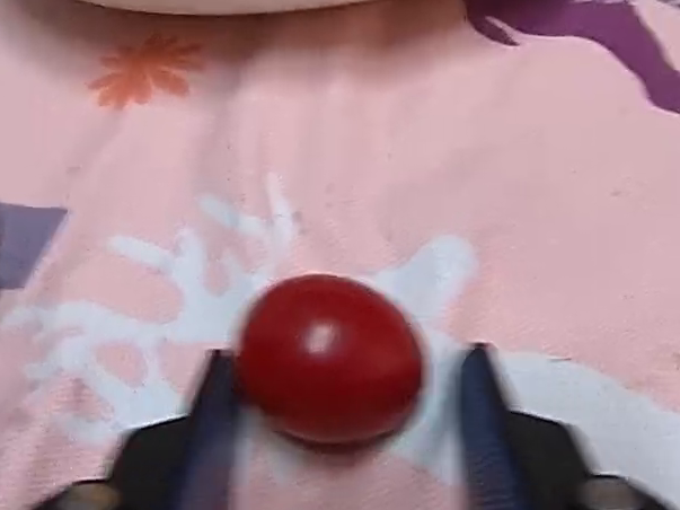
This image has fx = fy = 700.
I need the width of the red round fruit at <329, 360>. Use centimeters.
3.2 cm

